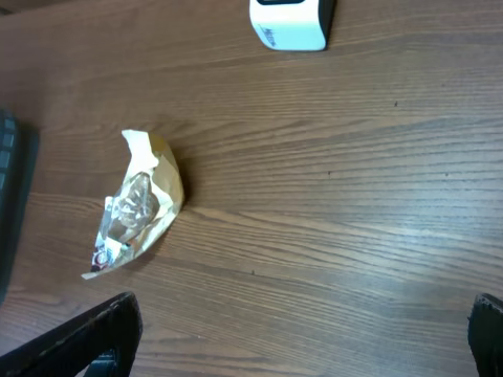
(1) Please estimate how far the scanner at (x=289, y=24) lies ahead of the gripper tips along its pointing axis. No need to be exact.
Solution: roughly 37 cm
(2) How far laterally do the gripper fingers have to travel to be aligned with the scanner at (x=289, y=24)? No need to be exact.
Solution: left by 2 cm
